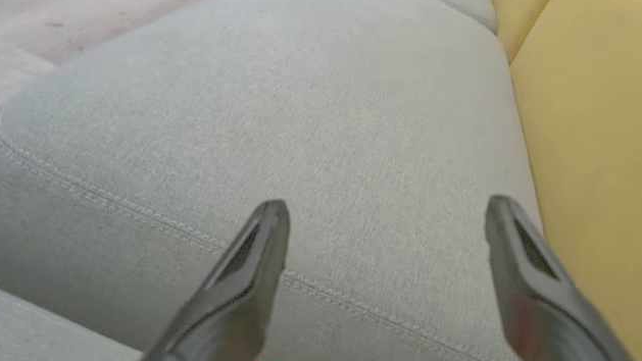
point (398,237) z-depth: 17.3 inches
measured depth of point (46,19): 47.5 inches
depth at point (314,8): 31.8 inches
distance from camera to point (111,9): 53.3 inches
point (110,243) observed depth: 15.6 inches
